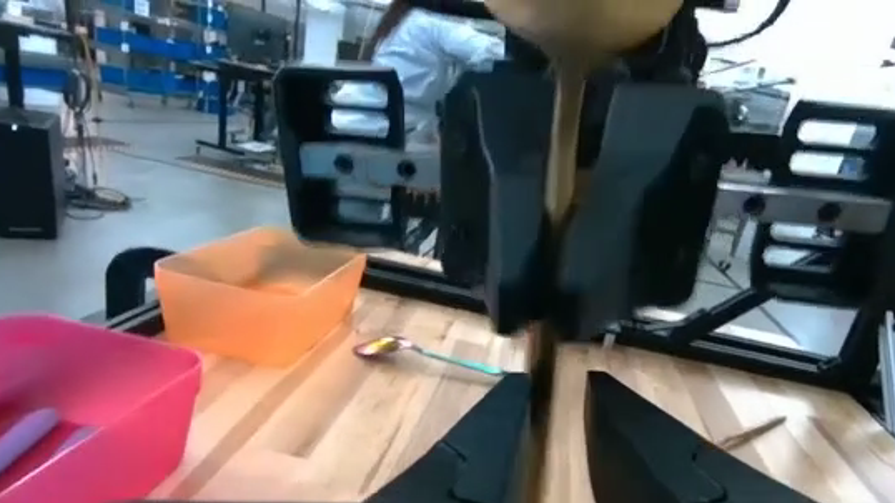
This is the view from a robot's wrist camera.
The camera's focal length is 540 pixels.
The axial distance from the jaws to the spoon at (386, 343) is 14.6 in.
The distance between the camera and the pink bin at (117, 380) comes out to 13.1 in.
Laterally, the spoon at (386, 343) lies away from the gripper tips by 5.2 in to the left.
The lateral move that lines the hand up with the pink bin is 10.2 in to the left.
